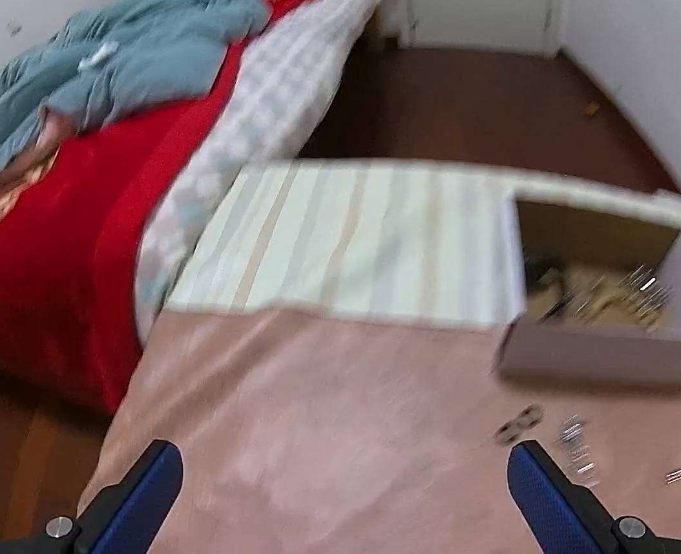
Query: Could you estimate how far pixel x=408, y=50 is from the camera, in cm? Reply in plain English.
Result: In camera coordinates, pixel x=408, y=50 has a depth of 197.6 cm.
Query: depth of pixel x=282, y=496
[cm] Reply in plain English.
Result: The z-distance from the camera to pixel x=282, y=496 is 22.6 cm.
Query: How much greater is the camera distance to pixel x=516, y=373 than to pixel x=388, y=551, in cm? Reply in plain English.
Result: From the camera, pixel x=516, y=373 is more distant than pixel x=388, y=551 by 6.3 cm.
